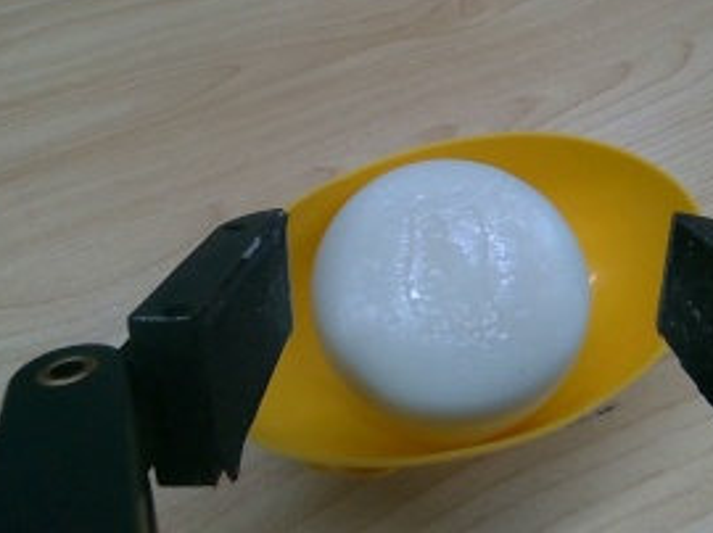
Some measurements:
If the photo were flipped vertically, which side would the small yellow plastic duck-faced bowl near <616, 196> be on, left or right?
right
Hit the small yellow plastic duck-faced bowl near <616, 196> from its left side, as seen in the image: would it move toward the picture's middle?
no
